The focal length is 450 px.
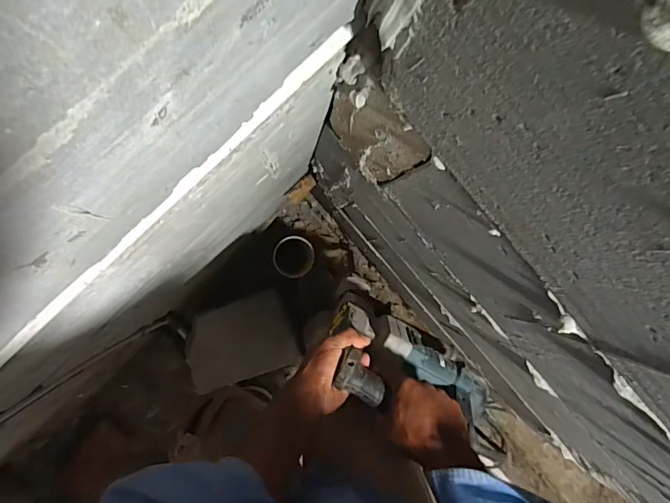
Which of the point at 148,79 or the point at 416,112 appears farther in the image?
the point at 416,112

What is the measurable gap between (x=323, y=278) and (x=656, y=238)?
3.205 feet

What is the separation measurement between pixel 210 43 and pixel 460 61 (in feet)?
0.429

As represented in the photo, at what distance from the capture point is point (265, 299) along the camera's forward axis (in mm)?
1161

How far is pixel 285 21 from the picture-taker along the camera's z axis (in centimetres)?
19.8

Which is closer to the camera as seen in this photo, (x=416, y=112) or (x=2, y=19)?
(x=2, y=19)

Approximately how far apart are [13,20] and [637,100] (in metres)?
0.188

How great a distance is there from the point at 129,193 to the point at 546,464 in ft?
4.414

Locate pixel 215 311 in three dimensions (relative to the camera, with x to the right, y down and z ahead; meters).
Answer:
(-0.316, 0.158, 1.148)

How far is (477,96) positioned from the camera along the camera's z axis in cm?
24.5

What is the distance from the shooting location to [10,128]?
104 millimetres

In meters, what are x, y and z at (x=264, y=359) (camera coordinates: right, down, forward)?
(-0.189, 0.287, 1.172)

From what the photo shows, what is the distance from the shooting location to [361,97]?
373mm

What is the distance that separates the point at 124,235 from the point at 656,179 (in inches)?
10.72

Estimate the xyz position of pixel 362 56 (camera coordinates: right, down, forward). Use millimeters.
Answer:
(19, -141, 331)

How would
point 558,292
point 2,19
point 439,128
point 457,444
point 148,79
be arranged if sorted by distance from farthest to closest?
point 457,444 > point 558,292 > point 439,128 > point 148,79 > point 2,19

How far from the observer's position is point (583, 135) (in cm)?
20.3

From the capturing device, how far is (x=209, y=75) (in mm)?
181

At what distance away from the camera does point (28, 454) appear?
115.3 centimetres

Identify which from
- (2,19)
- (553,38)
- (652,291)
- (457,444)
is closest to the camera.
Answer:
(2,19)

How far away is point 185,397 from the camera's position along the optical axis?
1212mm

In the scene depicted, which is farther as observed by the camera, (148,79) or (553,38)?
(553,38)
